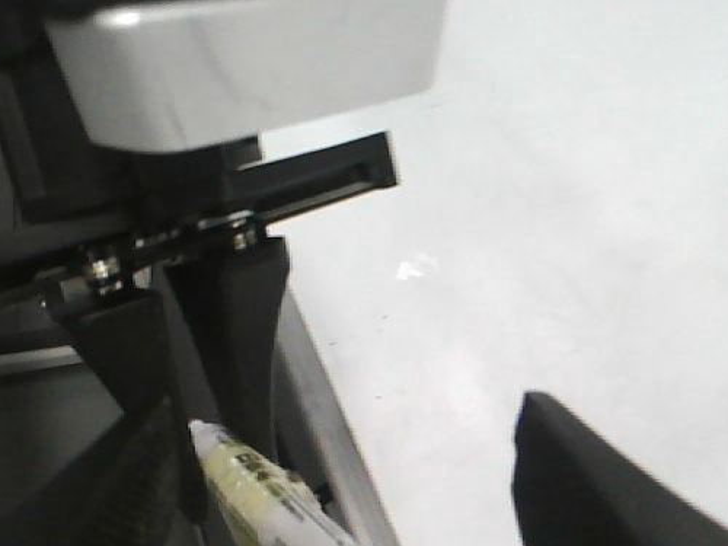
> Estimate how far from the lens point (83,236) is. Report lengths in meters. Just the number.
0.177
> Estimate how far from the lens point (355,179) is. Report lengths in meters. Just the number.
0.221
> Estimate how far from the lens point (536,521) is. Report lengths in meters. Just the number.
0.106
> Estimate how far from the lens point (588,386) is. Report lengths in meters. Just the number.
0.315
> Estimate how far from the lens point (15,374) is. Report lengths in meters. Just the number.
1.272
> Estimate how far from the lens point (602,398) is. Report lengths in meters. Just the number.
0.311
